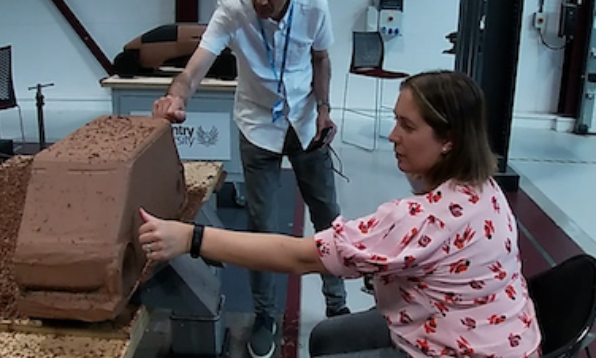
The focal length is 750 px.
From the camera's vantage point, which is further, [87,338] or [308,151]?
[308,151]

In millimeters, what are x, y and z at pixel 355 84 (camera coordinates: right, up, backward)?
(568, 911, -7232)

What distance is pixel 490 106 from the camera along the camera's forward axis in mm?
4929

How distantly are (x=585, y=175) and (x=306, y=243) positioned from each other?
444 centimetres

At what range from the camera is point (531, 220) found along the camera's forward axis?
4.43m

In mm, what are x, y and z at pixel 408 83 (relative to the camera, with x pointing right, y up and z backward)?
(241, 208, -1615)

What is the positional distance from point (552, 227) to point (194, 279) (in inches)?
114

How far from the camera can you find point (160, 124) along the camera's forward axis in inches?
88.7

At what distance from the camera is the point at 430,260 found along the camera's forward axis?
1513 mm

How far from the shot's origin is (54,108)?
24.2 feet

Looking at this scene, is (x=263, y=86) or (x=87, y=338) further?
(x=263, y=86)

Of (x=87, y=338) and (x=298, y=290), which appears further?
(x=298, y=290)

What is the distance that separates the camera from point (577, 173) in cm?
551

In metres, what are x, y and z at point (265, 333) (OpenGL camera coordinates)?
(-0.12, -0.57, -2.77)

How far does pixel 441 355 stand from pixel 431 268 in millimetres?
210

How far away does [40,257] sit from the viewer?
1709 millimetres

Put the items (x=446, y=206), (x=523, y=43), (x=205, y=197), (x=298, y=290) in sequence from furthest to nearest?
1. (x=523, y=43)
2. (x=298, y=290)
3. (x=205, y=197)
4. (x=446, y=206)

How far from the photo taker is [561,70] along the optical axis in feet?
23.1

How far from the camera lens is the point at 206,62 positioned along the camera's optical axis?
2572mm

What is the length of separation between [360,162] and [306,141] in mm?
2861

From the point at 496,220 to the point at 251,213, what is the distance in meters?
1.34

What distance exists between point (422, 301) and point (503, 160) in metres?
3.62

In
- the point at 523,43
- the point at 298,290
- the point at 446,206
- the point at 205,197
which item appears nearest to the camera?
the point at 446,206
